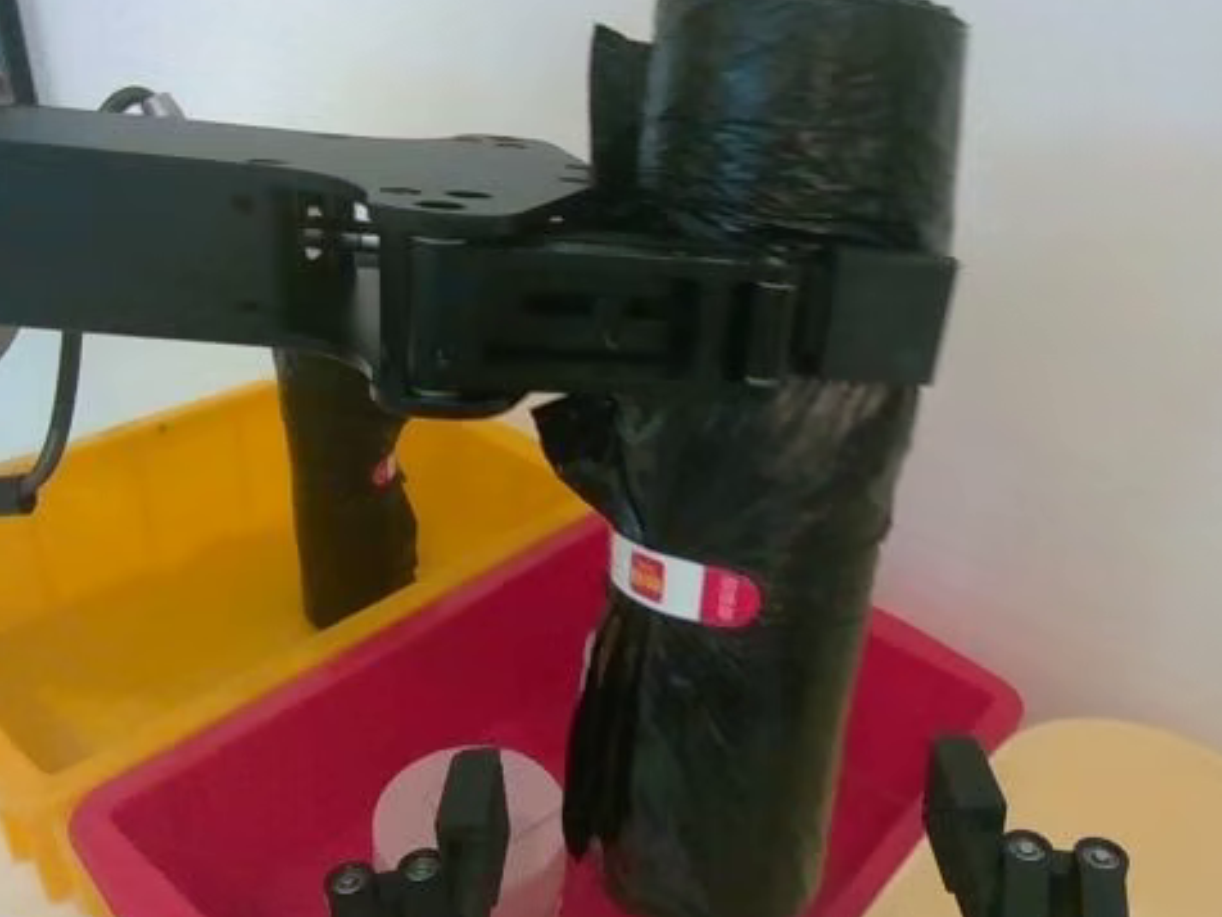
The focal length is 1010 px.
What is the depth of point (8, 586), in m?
0.421
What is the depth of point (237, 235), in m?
0.144
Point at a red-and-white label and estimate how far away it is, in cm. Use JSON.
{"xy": [686, 584], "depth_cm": 16.8}
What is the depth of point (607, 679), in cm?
18.7
